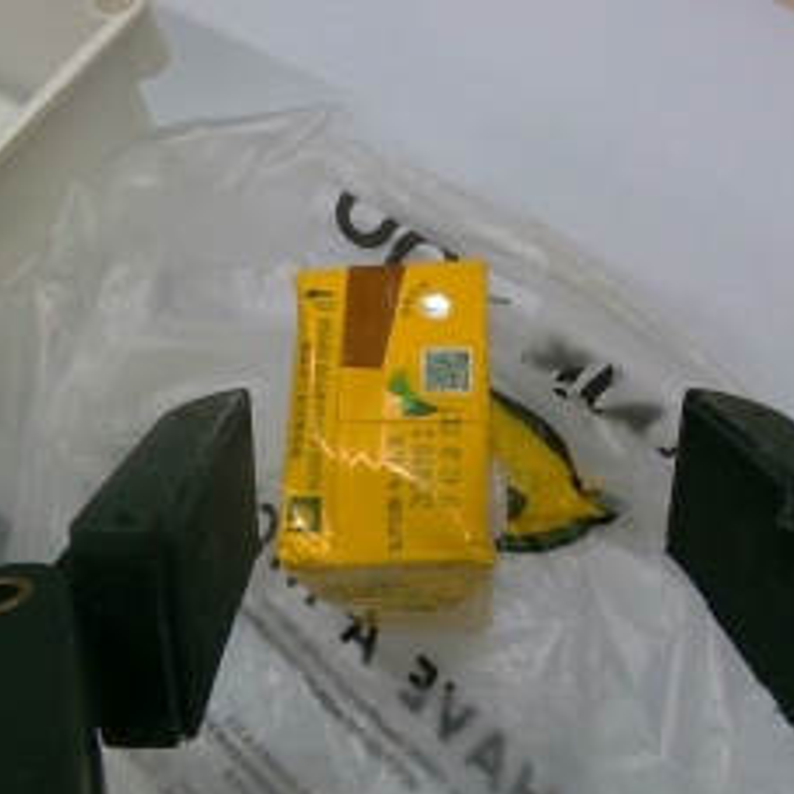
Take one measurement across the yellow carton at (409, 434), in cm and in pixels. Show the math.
Real span ≈ 4.0 cm
Opposite edges: (288, 426), (498, 440)
Span in the image = √((498 - 288)² + (440 - 426)²) = 210 px
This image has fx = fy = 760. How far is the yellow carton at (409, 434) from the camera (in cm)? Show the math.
Distance from the camera = focal length · real span / span in the image = 760 · 4.0 / 210 = 14.5 cm
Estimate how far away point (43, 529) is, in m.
0.228
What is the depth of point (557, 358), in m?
0.238
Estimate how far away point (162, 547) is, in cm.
6.9
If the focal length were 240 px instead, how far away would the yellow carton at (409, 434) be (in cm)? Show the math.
Distance from the camera = focal length · real span / span in the image = 240 · 4.0 / 210 = 4.6 cm
